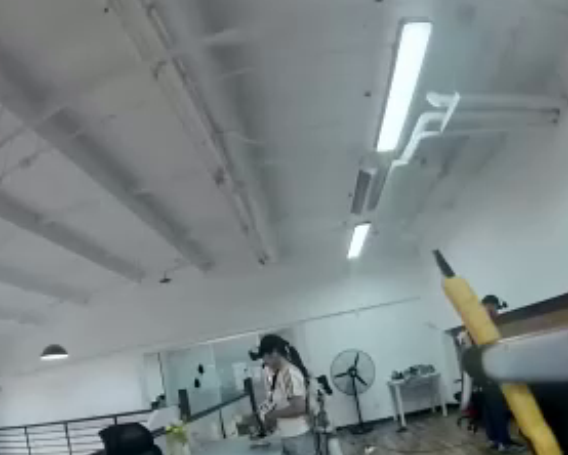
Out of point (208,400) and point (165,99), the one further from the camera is point (208,400).
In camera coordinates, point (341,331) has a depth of 17.6 ft.
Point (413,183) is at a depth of 13.4 ft.
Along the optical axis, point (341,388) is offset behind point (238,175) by 4.7 ft.
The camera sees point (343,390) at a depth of 15.9 ft.
